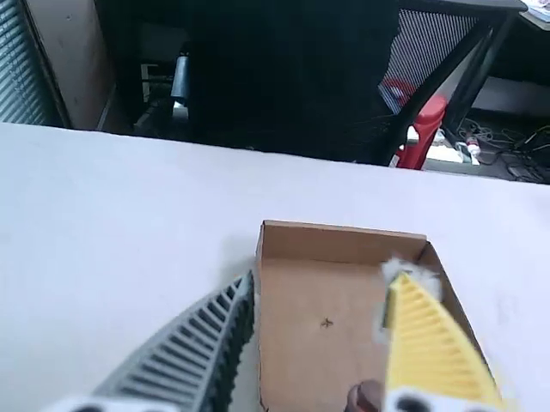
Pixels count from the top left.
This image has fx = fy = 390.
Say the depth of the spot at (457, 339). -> 10 cm
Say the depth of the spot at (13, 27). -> 74 cm
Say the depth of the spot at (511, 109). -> 187 cm
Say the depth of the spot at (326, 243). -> 33 cm
